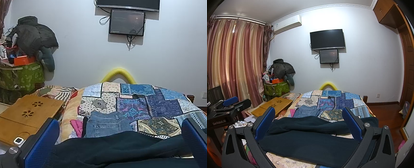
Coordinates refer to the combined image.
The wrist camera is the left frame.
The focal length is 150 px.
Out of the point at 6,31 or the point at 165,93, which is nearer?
the point at 165,93

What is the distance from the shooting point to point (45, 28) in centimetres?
166.9

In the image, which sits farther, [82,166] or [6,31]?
[6,31]

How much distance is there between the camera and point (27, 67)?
1.48 metres

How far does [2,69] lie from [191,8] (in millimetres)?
2451

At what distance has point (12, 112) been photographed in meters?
0.78

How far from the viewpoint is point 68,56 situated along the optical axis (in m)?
1.82

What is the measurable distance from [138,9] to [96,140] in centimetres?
148.4

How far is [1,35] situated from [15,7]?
504 millimetres

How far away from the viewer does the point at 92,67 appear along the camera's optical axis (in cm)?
183.3

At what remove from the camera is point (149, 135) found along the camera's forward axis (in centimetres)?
59.8

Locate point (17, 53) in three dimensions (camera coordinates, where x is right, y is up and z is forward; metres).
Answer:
(-1.040, 0.349, 1.526)

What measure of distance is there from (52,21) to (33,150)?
1.93 metres

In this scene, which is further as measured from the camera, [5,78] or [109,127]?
[5,78]

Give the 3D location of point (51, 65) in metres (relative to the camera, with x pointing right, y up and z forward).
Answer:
(-0.667, 0.229, 1.798)

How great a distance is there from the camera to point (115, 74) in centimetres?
179.6

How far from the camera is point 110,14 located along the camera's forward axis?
60.71 inches
